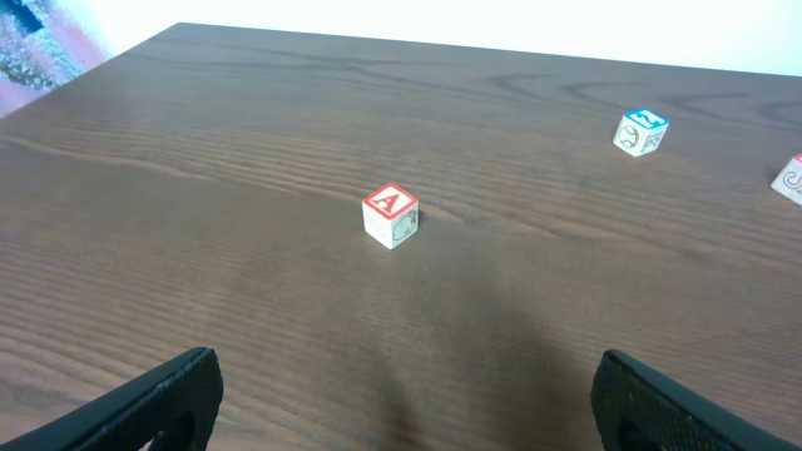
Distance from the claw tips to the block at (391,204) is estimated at 0.20 meters.
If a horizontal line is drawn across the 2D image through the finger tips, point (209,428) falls below it.
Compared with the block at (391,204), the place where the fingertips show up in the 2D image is lower.
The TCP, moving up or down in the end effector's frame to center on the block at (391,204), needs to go 0.04 meters down.
